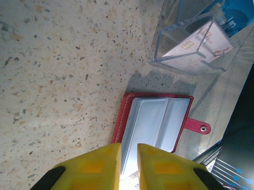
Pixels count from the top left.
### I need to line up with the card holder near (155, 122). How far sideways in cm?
Around 3.1 centimeters right.

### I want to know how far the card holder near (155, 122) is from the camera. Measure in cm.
Its depth is about 18.6 centimeters.

